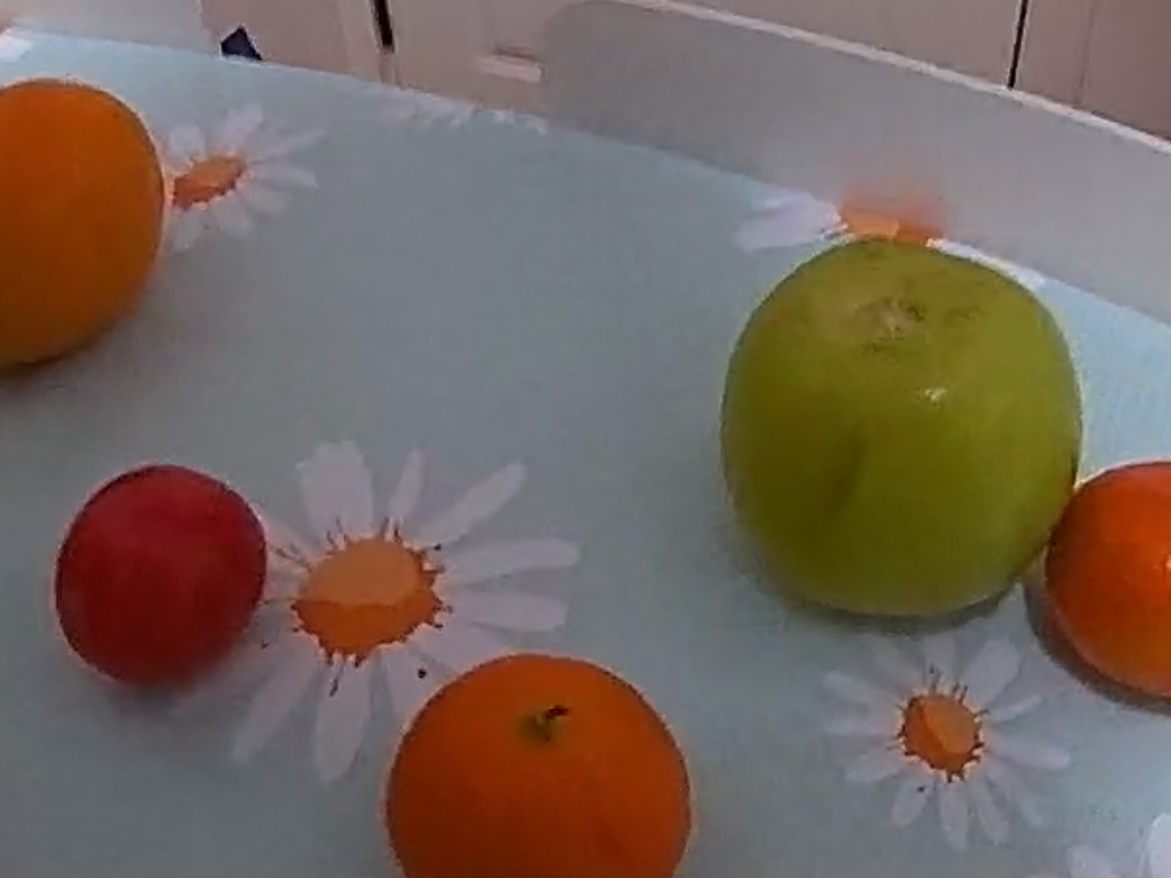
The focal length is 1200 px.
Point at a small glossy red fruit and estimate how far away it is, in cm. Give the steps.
Pixel: (162, 558)
Opposite edges: (109, 676), (209, 477)
Apparent size = √((209 - 109)² + (676 - 477)²) = 223 px
True size ≈ 3.2 cm
Distance = focal length × true size / apparent size = 1200 × 3.2 / 223 = 17.2 cm
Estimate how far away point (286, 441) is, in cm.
20.7
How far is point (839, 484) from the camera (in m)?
0.147
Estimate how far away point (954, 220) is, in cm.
21.5
